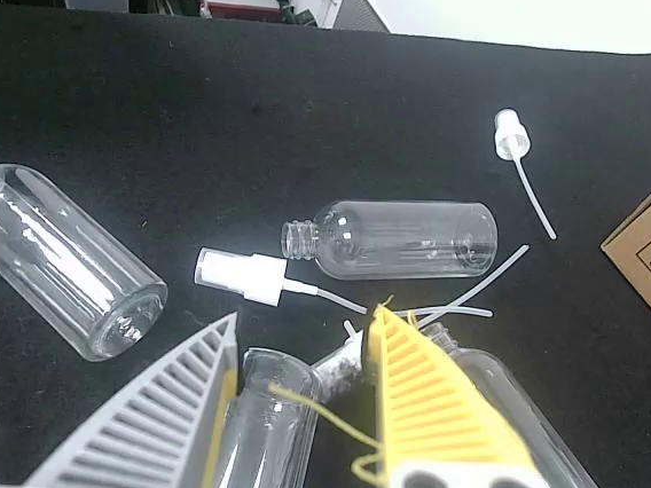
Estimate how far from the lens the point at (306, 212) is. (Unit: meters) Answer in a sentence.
The point at (306, 212) lies at roughly 0.305 meters from the camera.

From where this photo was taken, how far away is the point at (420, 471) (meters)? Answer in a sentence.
The point at (420, 471) sits 0.079 meters from the camera.

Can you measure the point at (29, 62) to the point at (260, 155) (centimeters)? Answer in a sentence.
In the real scene, the point at (29, 62) and the point at (260, 155) are separated by 15.8 centimeters, point to point.

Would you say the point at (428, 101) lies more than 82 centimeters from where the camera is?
no

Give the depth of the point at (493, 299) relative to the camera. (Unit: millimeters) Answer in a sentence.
From the lens, the point at (493, 299) is about 301 millimeters away.

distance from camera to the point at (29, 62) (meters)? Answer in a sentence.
In camera coordinates, the point at (29, 62) has a depth of 0.323 meters.

